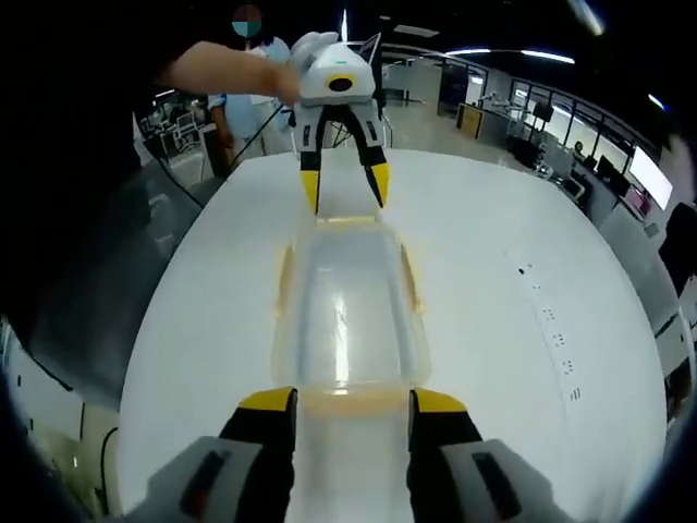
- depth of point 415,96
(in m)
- About 4.499 m.
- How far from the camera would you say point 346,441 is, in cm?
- I'd say 16.7 cm.
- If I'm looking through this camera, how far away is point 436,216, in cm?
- Around 37.8 cm.
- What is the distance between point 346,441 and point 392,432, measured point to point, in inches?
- About 1.7 in, straight-line.
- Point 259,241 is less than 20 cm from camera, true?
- No.
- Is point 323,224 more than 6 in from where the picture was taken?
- Yes.
